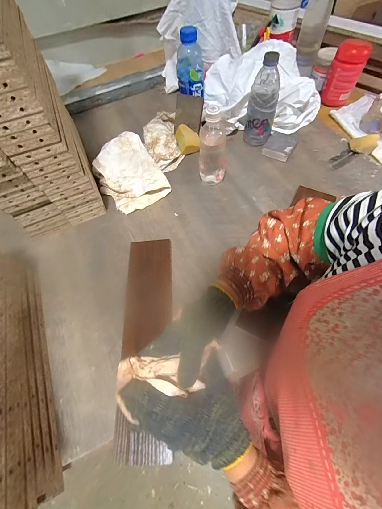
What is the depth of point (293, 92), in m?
0.592
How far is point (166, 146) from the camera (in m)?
0.605
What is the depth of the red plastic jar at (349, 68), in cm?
67.9
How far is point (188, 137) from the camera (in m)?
0.577
